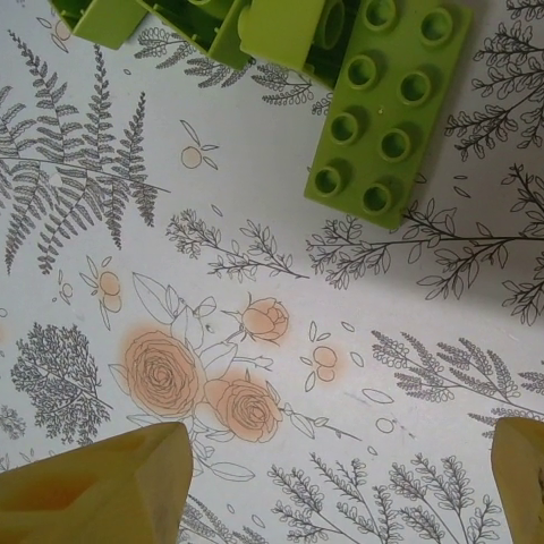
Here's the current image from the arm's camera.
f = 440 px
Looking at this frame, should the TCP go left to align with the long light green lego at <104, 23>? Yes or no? yes
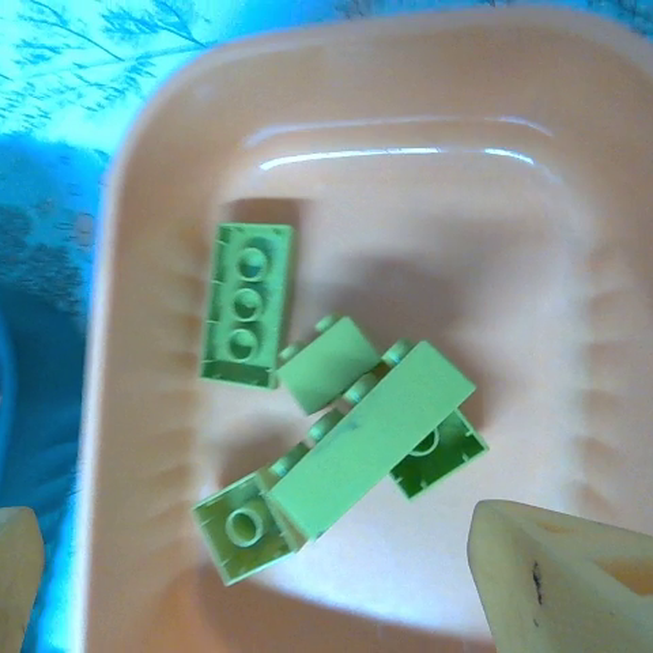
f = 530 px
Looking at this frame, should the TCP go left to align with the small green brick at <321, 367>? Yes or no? no
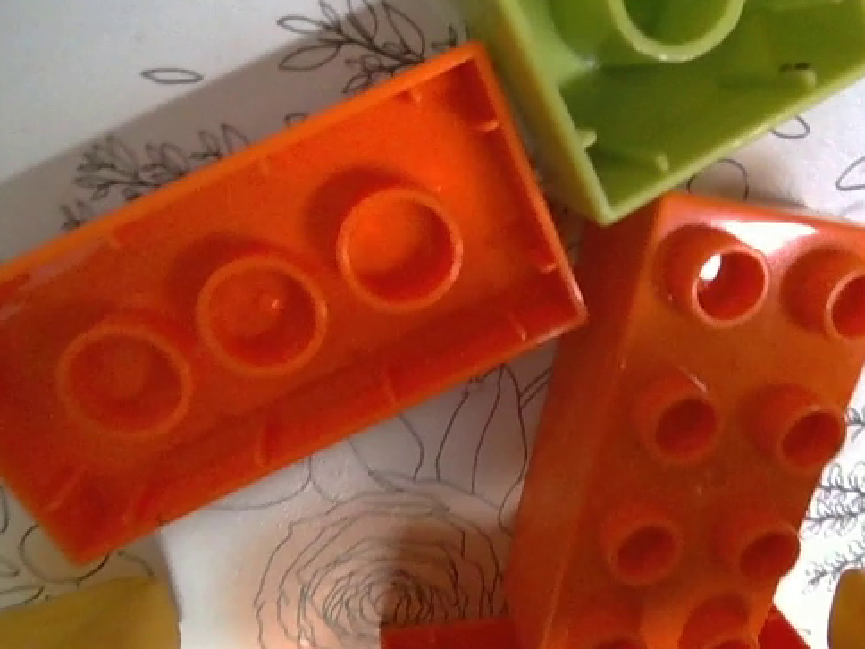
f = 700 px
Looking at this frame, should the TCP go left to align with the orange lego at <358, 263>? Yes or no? yes
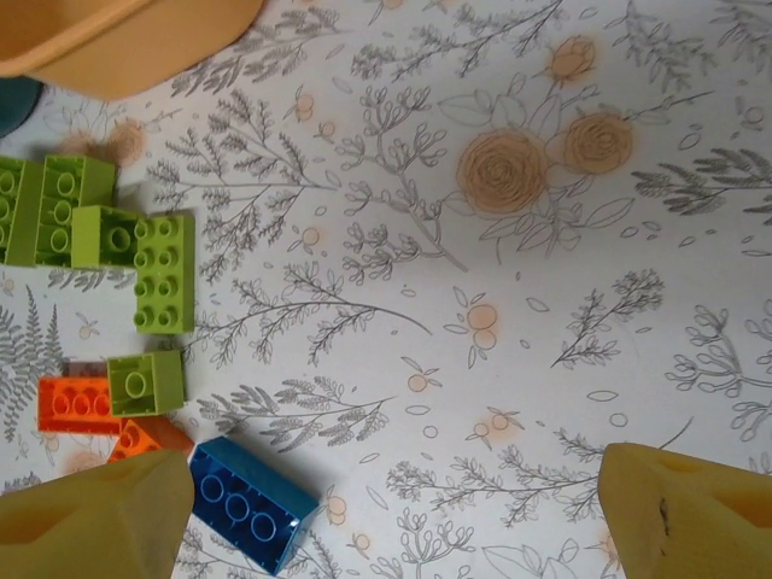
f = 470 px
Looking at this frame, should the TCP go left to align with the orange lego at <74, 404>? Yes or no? yes
